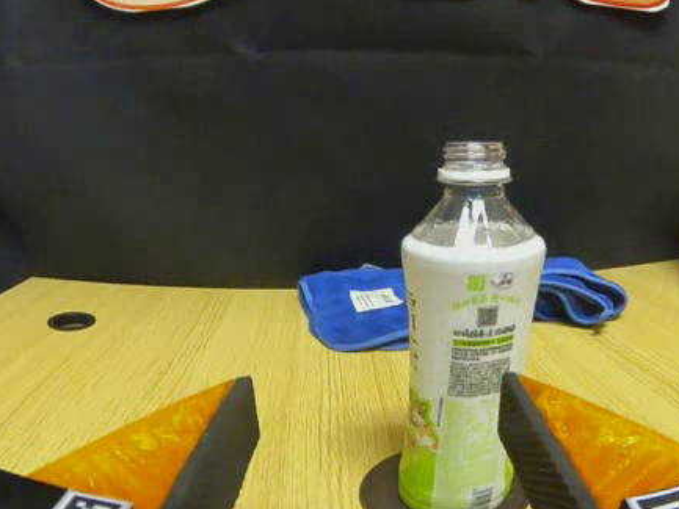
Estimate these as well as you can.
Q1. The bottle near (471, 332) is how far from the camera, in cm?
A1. 16.9 centimeters

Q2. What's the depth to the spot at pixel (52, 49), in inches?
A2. 18.2 inches

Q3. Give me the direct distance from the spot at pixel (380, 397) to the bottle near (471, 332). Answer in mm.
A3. 195 millimeters

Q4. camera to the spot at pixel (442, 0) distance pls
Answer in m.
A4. 0.423 meters

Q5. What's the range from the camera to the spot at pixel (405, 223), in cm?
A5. 53.2 centimeters

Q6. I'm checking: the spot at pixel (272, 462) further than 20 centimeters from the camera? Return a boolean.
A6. True

